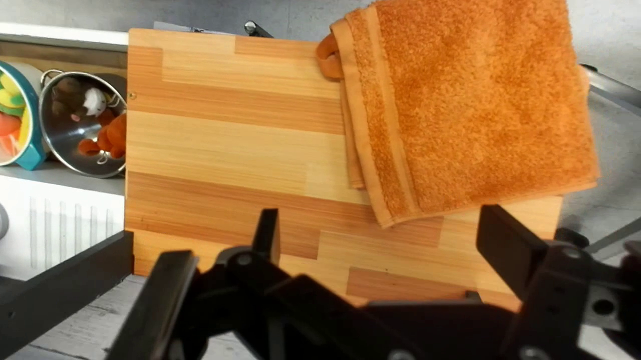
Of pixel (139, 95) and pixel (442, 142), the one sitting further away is pixel (139, 95).
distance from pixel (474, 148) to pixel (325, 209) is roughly 13.6 centimeters
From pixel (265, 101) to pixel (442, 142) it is 15.8 centimeters.
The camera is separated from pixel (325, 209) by 33.7 centimeters.
